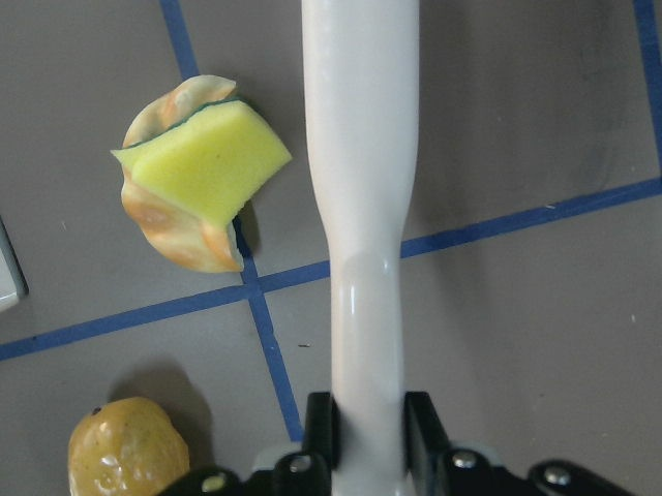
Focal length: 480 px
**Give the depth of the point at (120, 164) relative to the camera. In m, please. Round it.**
About 0.27 metres

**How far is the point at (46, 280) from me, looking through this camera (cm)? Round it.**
About 28 centimetres

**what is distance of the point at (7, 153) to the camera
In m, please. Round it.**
About 0.27 metres

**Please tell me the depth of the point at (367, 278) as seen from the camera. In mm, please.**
About 158 millimetres

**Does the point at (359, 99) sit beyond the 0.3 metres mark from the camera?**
No

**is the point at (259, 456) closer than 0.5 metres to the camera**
Yes

